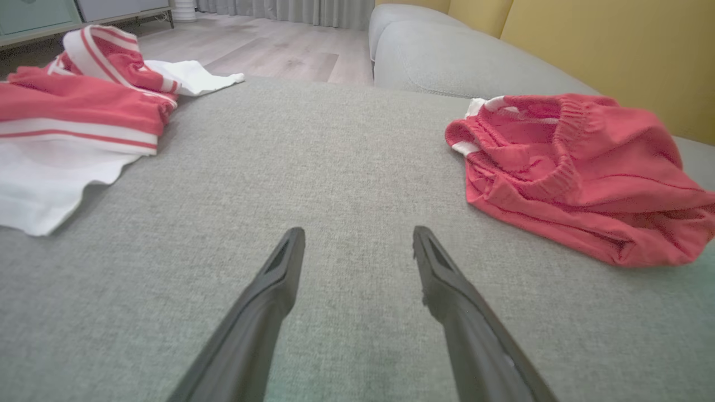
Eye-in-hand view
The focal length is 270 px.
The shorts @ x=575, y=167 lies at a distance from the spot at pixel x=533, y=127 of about 4.7cm.
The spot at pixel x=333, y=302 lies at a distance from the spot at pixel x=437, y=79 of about 58.9cm.
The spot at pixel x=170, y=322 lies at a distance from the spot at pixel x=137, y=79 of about 23.2cm.
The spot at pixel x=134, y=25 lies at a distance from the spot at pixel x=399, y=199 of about 309.6cm.
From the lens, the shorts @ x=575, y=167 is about 17.9cm away.
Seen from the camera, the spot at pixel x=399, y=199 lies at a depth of 19.0cm.
